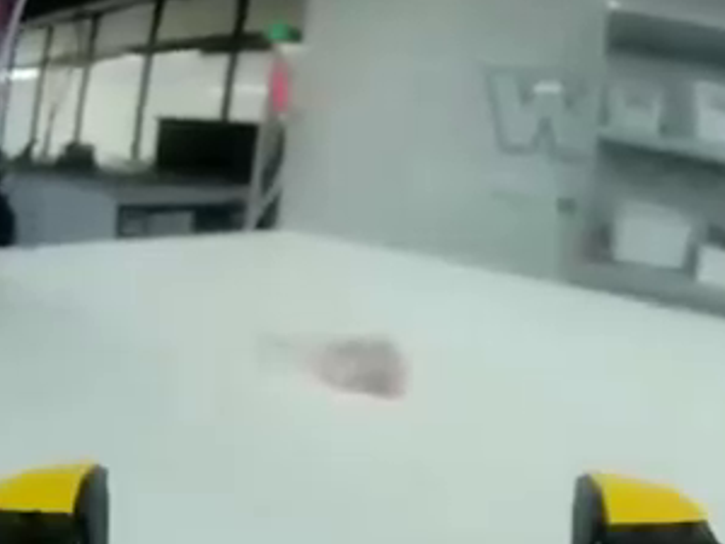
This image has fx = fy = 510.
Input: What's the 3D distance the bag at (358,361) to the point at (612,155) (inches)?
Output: 99.1
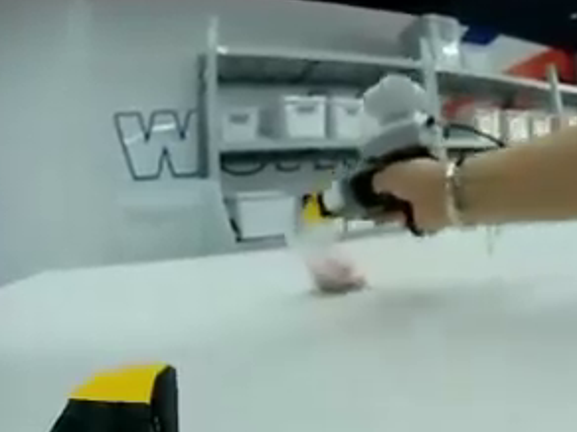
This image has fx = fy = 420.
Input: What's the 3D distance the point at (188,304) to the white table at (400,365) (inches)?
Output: 13.0
